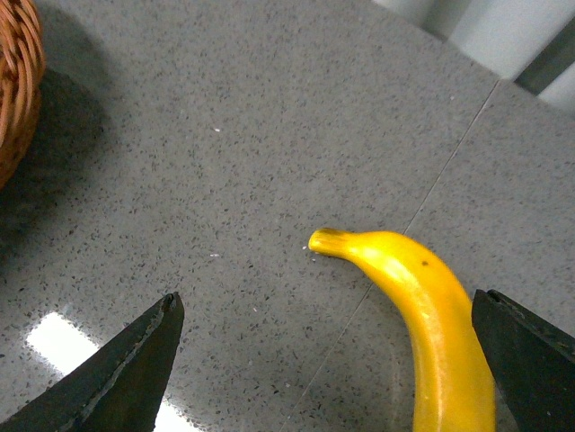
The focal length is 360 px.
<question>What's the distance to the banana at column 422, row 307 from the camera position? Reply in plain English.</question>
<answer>20.2cm.</answer>
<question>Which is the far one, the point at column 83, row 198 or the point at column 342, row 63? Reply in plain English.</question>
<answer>That would be the point at column 342, row 63.</answer>
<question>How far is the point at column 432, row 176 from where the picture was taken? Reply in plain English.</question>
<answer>27.4cm or so.</answer>
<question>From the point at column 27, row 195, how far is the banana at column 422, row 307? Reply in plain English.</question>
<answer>About 26.3cm, straight-line.</answer>
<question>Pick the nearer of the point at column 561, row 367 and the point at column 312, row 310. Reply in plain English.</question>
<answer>The point at column 561, row 367 sits closer.</answer>
